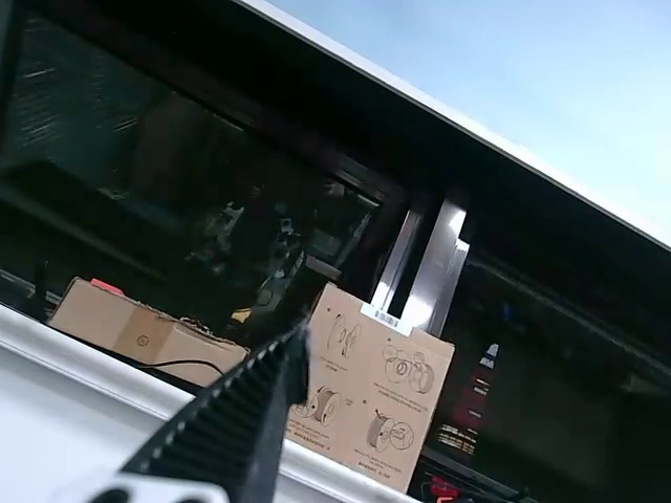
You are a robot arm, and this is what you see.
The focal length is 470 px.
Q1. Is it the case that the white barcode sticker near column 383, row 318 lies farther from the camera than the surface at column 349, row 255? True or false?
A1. False

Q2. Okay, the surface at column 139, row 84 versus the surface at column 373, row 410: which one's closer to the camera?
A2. surface at column 373, row 410

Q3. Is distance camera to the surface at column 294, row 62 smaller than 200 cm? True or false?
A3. True

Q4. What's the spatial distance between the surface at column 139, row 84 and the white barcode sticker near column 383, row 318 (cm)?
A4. 56.4

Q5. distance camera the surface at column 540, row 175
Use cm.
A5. 70.1

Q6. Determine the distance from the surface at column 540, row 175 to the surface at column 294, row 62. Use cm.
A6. 40.6

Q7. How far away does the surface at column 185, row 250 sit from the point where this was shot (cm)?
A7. 73.6

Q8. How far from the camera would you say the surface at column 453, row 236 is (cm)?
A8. 73.9

